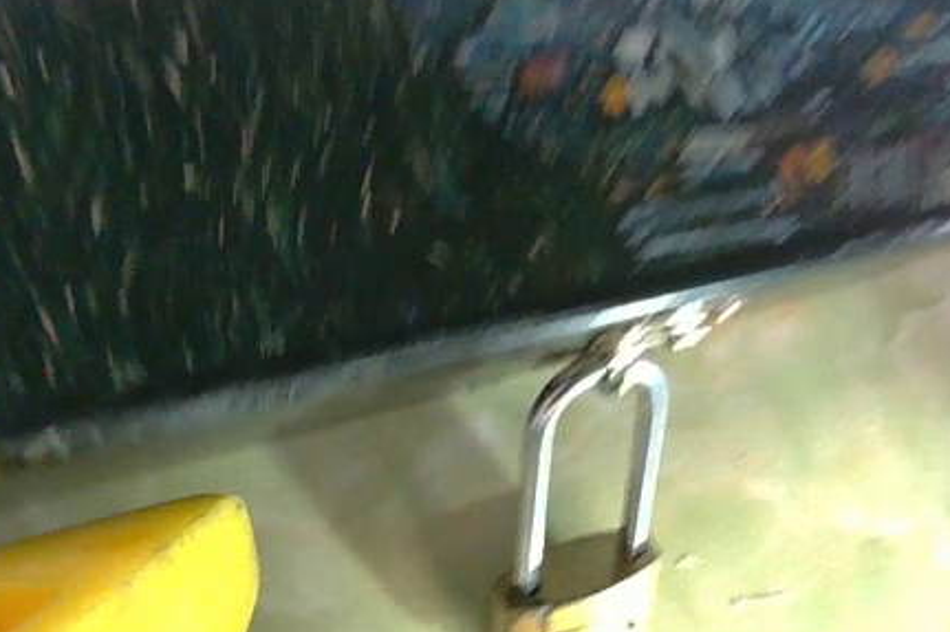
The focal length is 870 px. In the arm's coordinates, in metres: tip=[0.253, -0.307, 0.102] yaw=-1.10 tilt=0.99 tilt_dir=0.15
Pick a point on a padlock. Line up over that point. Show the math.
Padlock: pixel (574, 604)
Going straight down, the gripper lands at: (419, 526)
Error right in the image ≈ 0.022 m
Error up in the image ≈ -0.014 m
Image right, in the arm's axes = (cos(yaw), sin(yaw)) = (cos(-1.10), sin(-1.10)) = (0.454, -0.891)
Image up, in the arm's axes = (-sin(yaw), cos(yaw)) = (0.891, 0.454)
Move = error right · image right + error up · image up = 0.022 · (0.454, -0.891) + (-0.014) · (0.891, 0.454) = (-0.002, -0.026) m
Target = tip + move = (0.253, -0.307) + (-0.002, -0.026) = (0.251, -0.333) m
Distance to move = √((-0.002)² + (-0.026)²) = 0.026 m
Lined up to begin with (within 0.02 m)? 0.026 ≥ 0.02, so no
